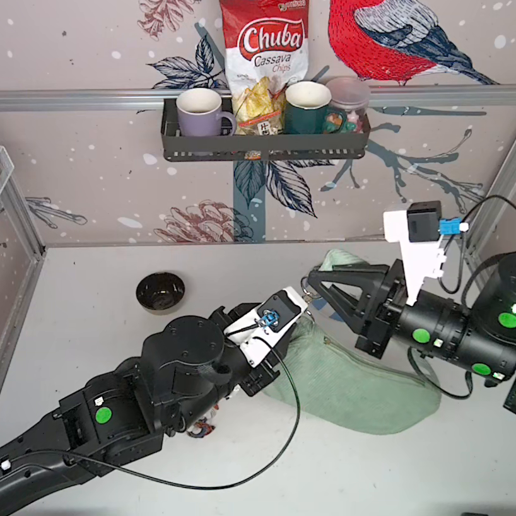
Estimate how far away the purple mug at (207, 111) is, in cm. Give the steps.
Opposite edges: (207, 87), (207, 135)
Actual size ≈ 9.0 cm
Apparent size = 135 - 87 = 48 px
Focal length ≈ 460 px
Distance = focal length × actual size / apparent size = 460 × 9.0 / 48 = 86.2 cm
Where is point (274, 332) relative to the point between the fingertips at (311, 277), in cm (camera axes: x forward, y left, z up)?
-4.1, 4.4, -5.6
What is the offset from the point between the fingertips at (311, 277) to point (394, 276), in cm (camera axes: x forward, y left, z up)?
-4.2, -7.5, 0.0
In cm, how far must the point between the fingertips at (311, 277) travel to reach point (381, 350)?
10.9
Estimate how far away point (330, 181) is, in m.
1.18
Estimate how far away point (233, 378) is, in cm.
49.3
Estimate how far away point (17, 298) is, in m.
1.19
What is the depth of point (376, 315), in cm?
45.8
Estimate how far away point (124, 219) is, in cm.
122.7
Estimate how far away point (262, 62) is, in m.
0.81
